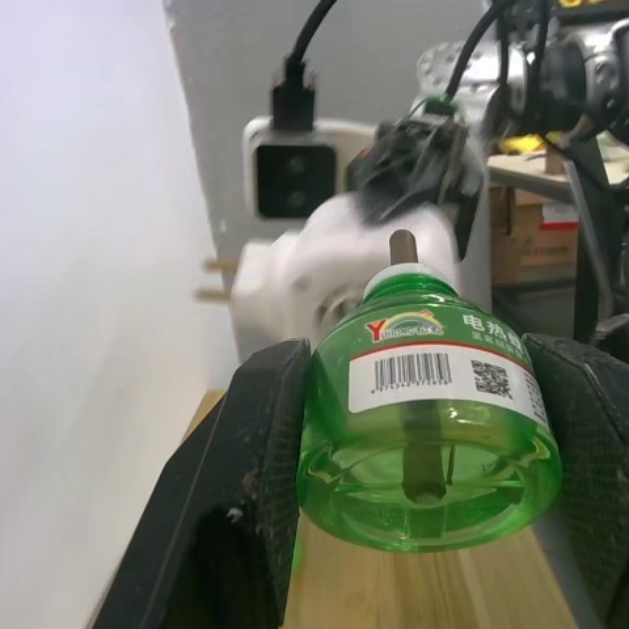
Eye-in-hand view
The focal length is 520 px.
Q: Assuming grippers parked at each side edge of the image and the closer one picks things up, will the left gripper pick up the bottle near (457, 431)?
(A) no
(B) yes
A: A
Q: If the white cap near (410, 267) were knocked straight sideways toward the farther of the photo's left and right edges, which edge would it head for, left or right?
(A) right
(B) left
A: B
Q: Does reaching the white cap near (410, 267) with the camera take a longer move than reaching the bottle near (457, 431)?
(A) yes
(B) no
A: A
